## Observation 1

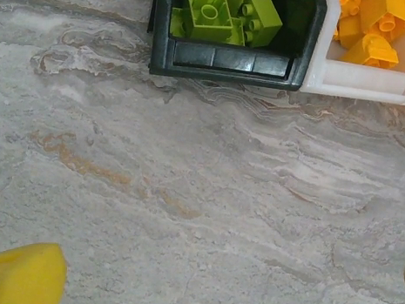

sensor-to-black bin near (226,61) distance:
0.248 m
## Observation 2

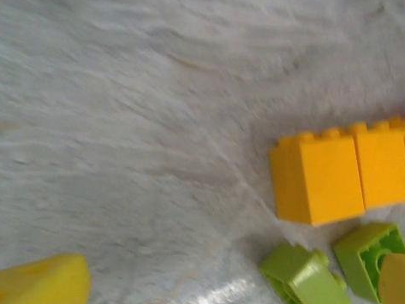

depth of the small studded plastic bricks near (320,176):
0.153 m
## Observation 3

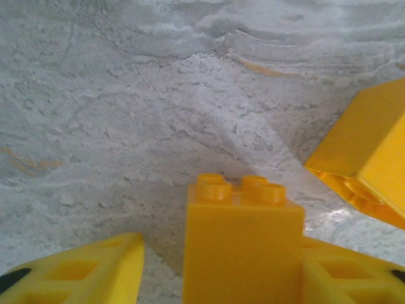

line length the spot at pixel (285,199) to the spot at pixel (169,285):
0.058 m
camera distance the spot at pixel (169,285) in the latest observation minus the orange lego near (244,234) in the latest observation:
0.032 m
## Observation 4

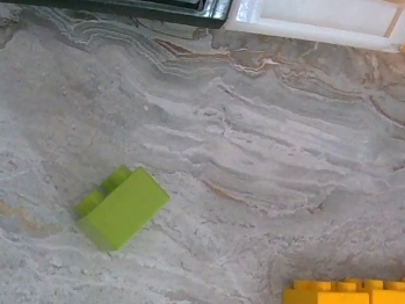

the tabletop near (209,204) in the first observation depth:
0.252 m
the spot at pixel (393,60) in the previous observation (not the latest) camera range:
0.098 m
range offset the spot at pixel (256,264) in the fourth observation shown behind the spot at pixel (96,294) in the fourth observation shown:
0.034 m
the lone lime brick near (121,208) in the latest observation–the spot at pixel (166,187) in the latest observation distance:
0.046 m
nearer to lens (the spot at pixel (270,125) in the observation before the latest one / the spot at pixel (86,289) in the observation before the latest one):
the spot at pixel (86,289) in the observation before the latest one
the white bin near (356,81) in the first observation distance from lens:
0.276 m
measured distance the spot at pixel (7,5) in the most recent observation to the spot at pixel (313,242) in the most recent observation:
0.202 m
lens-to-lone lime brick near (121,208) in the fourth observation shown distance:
0.187 m
